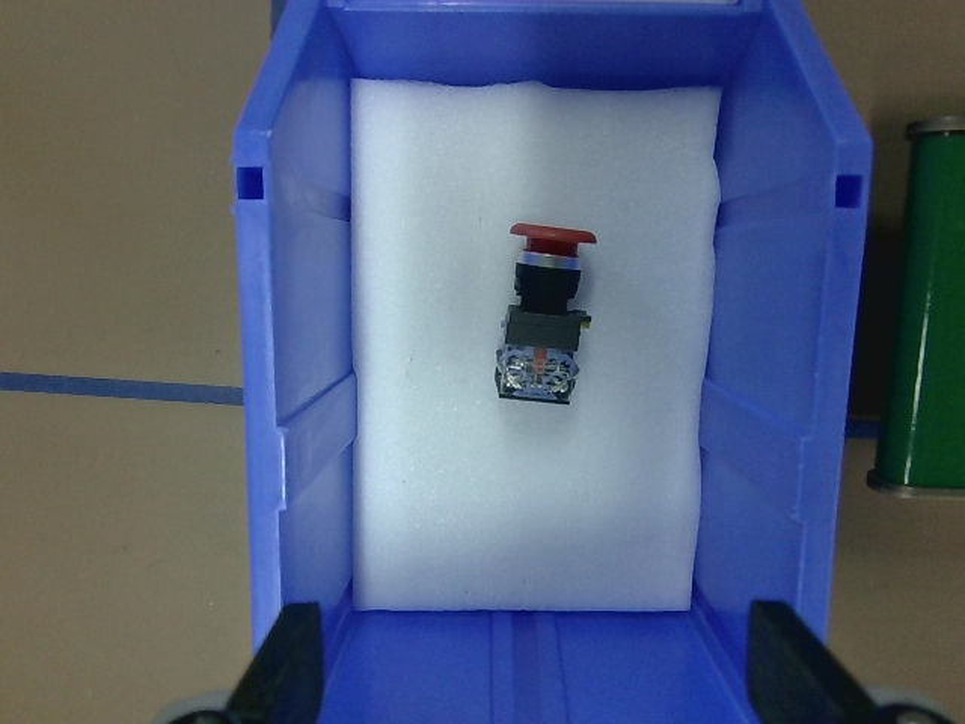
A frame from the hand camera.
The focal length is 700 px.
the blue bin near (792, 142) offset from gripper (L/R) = 10 cm to the right.
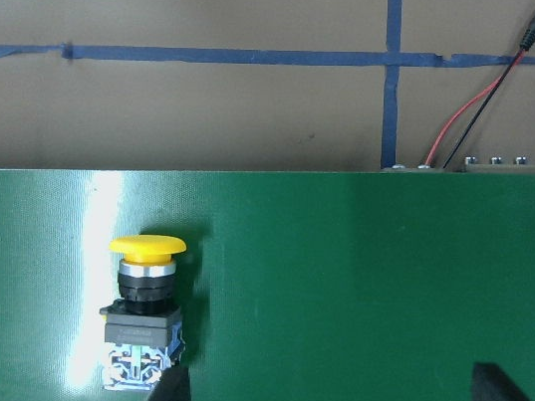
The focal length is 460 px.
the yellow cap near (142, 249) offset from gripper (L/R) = 9 cm to the left.
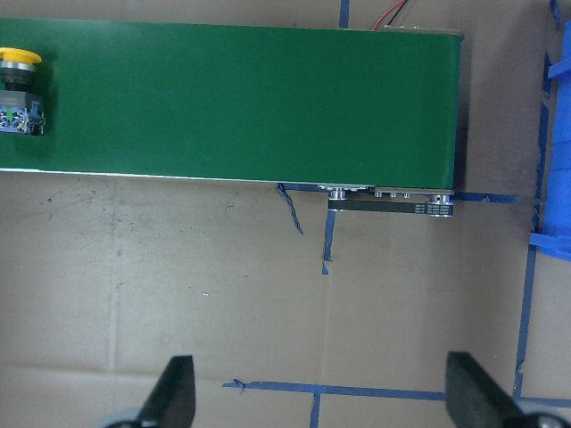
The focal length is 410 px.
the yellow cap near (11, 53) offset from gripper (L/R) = 27 cm to the left.
